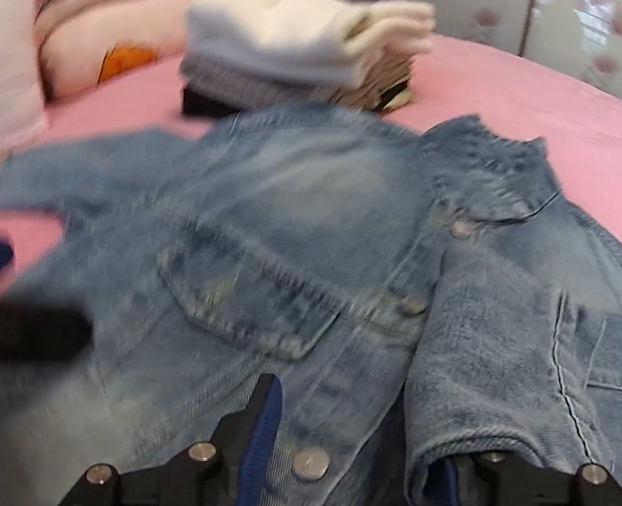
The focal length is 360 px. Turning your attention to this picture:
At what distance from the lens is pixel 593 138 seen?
1.595 feet

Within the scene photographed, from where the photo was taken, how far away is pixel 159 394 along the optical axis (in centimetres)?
17.1

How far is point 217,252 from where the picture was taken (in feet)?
0.803

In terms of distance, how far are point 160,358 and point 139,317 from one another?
37mm

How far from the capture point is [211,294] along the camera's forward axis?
0.221 m

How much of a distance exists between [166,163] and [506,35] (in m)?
2.001

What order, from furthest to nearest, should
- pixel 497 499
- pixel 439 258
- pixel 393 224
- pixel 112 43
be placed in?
1. pixel 112 43
2. pixel 393 224
3. pixel 439 258
4. pixel 497 499

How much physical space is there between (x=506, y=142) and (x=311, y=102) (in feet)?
0.727

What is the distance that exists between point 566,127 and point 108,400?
0.734 m

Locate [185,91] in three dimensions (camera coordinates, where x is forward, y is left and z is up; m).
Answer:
(0.453, 0.181, 0.231)

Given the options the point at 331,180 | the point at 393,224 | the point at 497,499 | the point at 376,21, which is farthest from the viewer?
the point at 376,21

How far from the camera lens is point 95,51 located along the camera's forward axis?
619 mm

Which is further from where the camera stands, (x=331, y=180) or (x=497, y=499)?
(x=331, y=180)

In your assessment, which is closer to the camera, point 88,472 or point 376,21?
point 88,472

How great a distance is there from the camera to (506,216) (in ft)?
0.899

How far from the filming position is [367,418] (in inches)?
6.31

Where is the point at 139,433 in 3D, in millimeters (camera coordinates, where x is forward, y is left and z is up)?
(152, 91, -89)

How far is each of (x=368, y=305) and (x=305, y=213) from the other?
0.098 meters

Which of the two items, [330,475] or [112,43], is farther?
[112,43]

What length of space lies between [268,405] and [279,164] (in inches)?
10.12

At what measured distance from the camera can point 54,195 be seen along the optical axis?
0.307 metres

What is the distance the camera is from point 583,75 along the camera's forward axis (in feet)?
4.386

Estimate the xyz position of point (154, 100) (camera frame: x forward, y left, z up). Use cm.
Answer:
(54.5, 27.4, 26.9)
